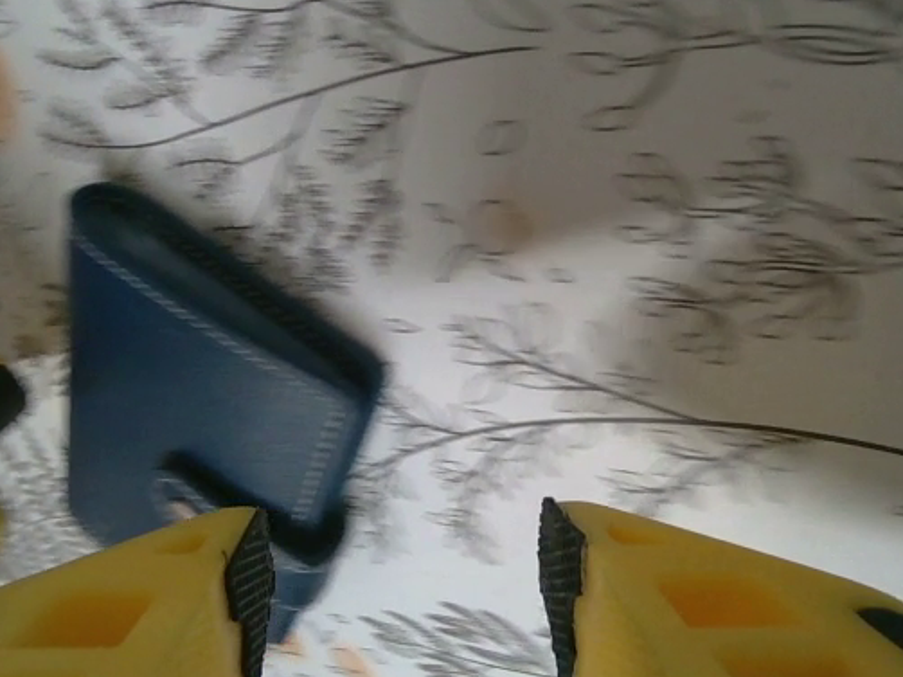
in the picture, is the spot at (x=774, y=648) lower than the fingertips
Yes.

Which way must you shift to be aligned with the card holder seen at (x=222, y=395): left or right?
Left.

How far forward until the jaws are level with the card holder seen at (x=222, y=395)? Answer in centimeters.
Around 4.3 cm.

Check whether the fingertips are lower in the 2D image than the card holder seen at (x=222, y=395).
Yes.

